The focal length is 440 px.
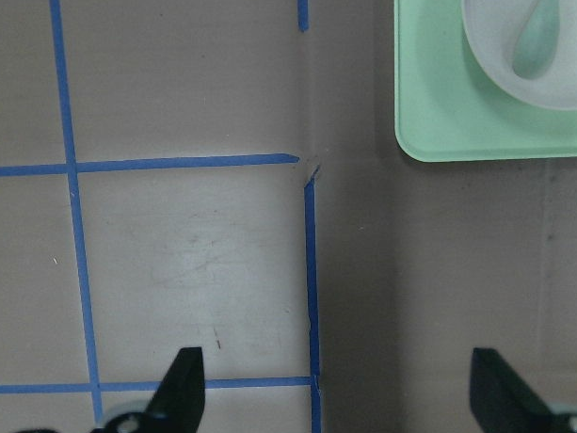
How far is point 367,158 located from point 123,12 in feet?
0.917

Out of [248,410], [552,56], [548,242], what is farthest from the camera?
[248,410]

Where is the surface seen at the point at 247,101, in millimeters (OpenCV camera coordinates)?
(-41, -115, 437)

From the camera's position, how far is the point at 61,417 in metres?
0.483

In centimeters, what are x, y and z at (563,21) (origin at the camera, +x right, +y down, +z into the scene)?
(26.3, -18.7, 41.5)

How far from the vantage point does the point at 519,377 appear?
125 millimetres

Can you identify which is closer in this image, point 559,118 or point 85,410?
point 559,118

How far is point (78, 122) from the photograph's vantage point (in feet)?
1.452

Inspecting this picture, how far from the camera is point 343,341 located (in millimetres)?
465

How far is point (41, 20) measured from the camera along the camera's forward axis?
0.430m

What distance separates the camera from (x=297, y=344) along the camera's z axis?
18.37 inches

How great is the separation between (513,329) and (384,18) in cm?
34.6

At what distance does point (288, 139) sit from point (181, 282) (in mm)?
187

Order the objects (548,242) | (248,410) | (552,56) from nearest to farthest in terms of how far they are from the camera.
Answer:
(552,56) → (548,242) → (248,410)

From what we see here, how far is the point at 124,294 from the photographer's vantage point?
1.521 ft

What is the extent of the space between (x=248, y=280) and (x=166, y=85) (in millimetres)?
214

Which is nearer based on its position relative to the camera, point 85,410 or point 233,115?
point 233,115

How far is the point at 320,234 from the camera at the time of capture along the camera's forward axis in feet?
1.482

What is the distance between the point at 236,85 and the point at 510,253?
32.8 cm

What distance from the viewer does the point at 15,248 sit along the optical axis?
0.460 metres

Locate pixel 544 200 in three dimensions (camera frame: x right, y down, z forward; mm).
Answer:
(260, -16, 441)

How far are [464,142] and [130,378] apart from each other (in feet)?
1.411

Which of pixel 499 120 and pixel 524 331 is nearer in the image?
pixel 499 120
